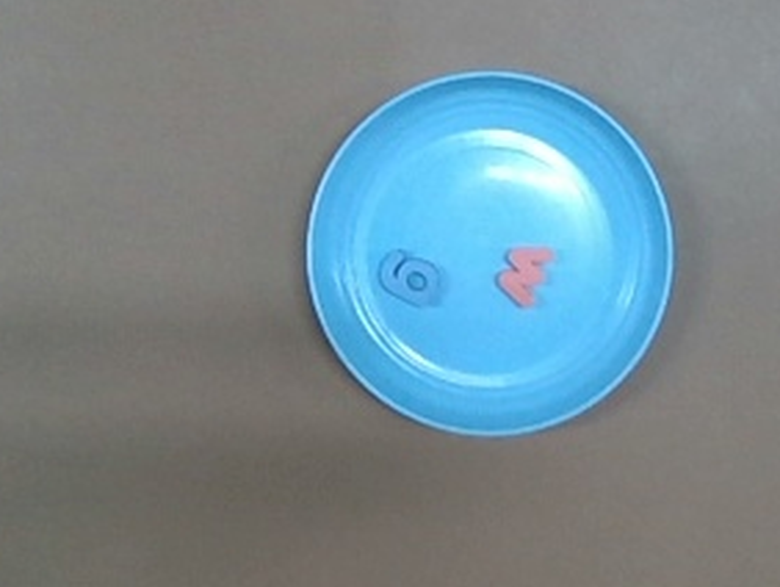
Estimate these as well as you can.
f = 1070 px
### Any idea how wide the blue plate is?
A: 19.6 centimeters B: 36.9 centimeters C: 69.2 centimeters
A

### What distance separates the blue plate from the camera?
A: 59.3 centimeters B: 33.8 centimeters
A

